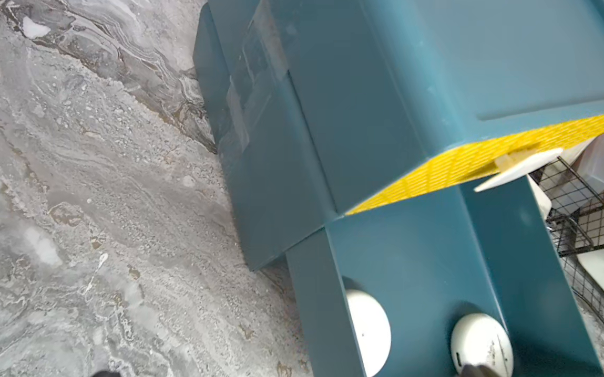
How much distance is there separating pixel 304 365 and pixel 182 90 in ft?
0.82

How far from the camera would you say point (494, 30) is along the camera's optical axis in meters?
0.15

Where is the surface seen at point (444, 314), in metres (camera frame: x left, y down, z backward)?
(-0.106, 0.088, -0.270)

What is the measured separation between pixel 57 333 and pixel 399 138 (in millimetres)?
246

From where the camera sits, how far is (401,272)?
265mm

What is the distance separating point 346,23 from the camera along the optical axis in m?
0.14

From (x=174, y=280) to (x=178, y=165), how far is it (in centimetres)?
9.1

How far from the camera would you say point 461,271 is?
0.29 meters

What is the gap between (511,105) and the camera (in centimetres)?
13.7

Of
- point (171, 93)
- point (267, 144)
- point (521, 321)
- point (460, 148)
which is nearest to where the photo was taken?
point (460, 148)

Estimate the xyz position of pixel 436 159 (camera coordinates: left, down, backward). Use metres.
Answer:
(-0.047, -0.010, -0.126)

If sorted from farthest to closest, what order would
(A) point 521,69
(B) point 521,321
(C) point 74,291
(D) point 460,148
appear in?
(B) point 521,321 → (C) point 74,291 → (A) point 521,69 → (D) point 460,148

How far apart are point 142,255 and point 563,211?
0.48m

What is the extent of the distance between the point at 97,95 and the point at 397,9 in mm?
268

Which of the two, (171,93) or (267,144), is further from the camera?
(171,93)

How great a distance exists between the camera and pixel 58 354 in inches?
8.94

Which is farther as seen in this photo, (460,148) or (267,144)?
(267,144)

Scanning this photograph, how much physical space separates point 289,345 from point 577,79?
0.818 ft

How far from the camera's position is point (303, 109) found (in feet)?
0.58

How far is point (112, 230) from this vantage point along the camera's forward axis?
0.27 m

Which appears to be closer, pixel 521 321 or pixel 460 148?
pixel 460 148

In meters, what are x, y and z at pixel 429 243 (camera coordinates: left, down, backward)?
(-0.100, 0.040, -0.283)

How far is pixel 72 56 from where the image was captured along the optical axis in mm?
297
